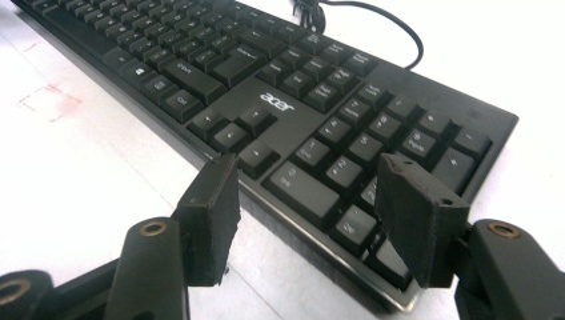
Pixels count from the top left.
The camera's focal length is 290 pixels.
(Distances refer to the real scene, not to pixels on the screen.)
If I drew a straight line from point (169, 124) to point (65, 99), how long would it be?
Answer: 10.5 cm
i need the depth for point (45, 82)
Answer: 22.6 cm
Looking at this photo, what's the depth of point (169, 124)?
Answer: 17.0 cm
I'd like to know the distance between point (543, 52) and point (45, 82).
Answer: 38.9 cm
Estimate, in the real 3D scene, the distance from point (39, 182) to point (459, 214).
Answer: 20.7 cm
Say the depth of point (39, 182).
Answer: 16.6 cm
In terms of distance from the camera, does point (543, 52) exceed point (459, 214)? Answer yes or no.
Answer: yes
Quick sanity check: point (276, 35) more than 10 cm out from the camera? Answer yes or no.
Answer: yes
